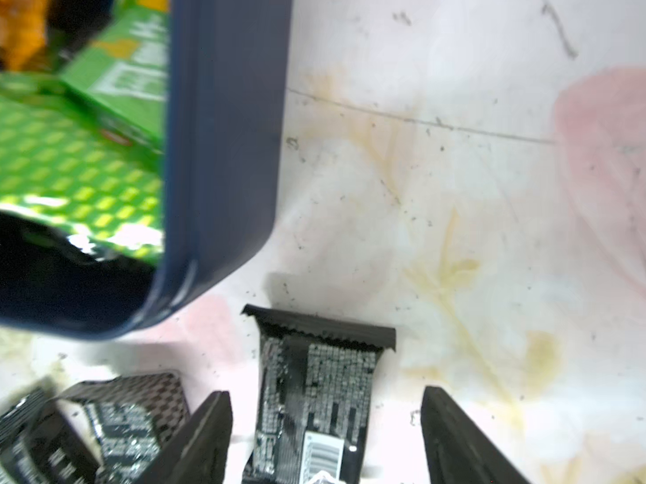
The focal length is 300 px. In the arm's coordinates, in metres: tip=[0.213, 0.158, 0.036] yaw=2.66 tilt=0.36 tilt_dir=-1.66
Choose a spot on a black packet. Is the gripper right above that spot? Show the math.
Black packet: at (320, 355)
Spot straight below the gripper: (329, 383)
Offset right in the image ≈ -0.003 m
Offset up in the image ≈ 0.010 m
Image right, in the arm's axes = (cos(yaw), sin(yaw)) = (cos(2.66), sin(2.66)) = (-0.886, 0.463)
Image up, in the arm's axes = (-sin(yaw), cos(yaw)) = (-0.463, -0.886)
Move = offset right × image right + offset up × image up = -0.003 × (-0.886, 0.463) + 0.010 × (-0.463, -0.886) = (-0.002, -0.010) m
Goal = tip + move = (0.213, 0.158) + (-0.002, -0.010) = (0.211, 0.148) m
Distance to move = √((-0.002)² + (-0.010)²) = 0.010 m
Lined up (within 0.02 m)? 0.010 < 0.02, so yes
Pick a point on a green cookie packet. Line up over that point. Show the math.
Green cookie packet: at (19, 150)
Spot straight below the gripper: (329, 383)
Offset right in the image ≈ -0.063 m
Offset up in the image ≈ 0.071 m
Image right, in the arm's axes = (cos(yaw), sin(yaw)) = (cos(2.66), sin(2.66)) = (-0.886, 0.463)
Image up, in the arm's axes = (-sin(yaw), cos(yaw)) = (-0.463, -0.886)
Move = offset right × image right + offset up × image up = -0.063 × (-0.886, 0.463) + 0.071 × (-0.463, -0.886) = (0.023, -0.092) m
Goal = tip + move = (0.213, 0.158) + (0.023, -0.092) = (0.236, 0.066) m
Distance to move = √(0.023² + (-0.092)²) = 0.095 m
Lined up before moving (within 0.02 m)? 0.095 ≥ 0.02, so no
